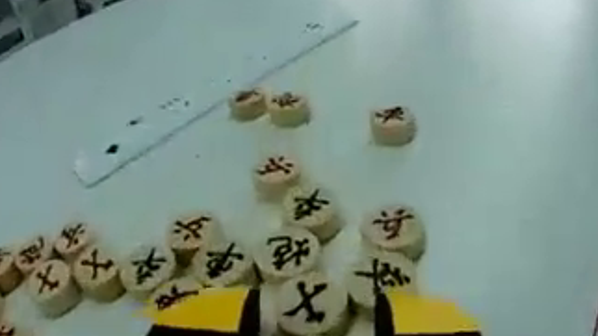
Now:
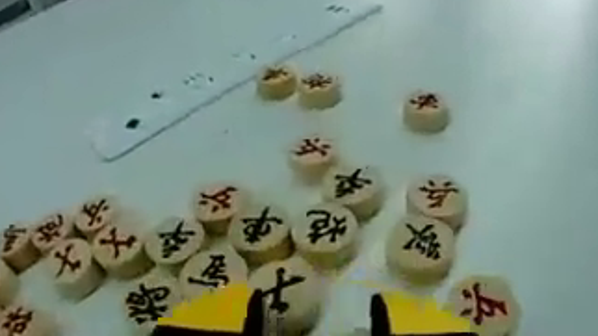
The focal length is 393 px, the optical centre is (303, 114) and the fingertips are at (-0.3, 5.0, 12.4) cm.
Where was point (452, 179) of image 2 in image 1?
[406, 205]
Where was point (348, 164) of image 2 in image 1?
[311, 182]
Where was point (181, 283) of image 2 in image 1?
[149, 309]
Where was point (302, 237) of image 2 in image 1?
[266, 264]
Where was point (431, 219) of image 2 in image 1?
[387, 251]
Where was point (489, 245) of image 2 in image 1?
[451, 263]
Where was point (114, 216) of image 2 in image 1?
[90, 239]
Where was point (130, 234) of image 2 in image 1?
[108, 258]
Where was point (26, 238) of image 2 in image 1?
[11, 261]
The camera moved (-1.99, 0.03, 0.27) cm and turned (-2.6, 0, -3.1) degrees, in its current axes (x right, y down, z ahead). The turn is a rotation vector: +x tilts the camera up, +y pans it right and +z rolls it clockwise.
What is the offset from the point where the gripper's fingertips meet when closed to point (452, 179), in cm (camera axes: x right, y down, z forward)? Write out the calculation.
Match in image 1: (406, 205)
Lens distortion: too large to triangulate
Depth ≈ 16.9 cm
Right of the camera ≈ 6.8 cm
Down from the camera ≈ 3.0 cm
Offset = (right, down, depth) − fingertips = (6.8, 3.0, 16.9) − (-0.3, 5.0, 12.4) = (7.1, -2.0, 4.5) cm
Between the fingers? no
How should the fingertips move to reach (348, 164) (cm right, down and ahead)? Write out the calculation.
Match in image 1: (311, 182)
Lens distortion: small
With the camera's turn undone = (311, 182) rotated by (2.6, 0, 3.1) degrees = (308, 164)
Parallax in x = 308 − 348 = -40 px
Pixels from centre = 308 − 303 = 5 px
Depth = (focal length × move right − pixels from centre × move ahead) ÷ parallax = (393 × (-1.99) − 5 × 0.27) ÷ (-40) = (-782.07 − 1.35) ÷ (-40) = -783.42 ÷ (-40) = 19.6 cm
Right of the camera = (x − centre x) × depth ÷ focal length = (348 − 303) × 19.6 ÷ 393 = 2.2 cm
Down from the camera = (y − centre y) × depth ÷ focal length = (164 − 114) × 19.6 ÷ 393 = 2.5 cm
Offset = (right, down, depth) − fingertips = (2.2, 2.5, 19.6) − (-0.3, 5.0, 12.4) = (2.5, -2.5, 7.2) cm
Between the fingers? no
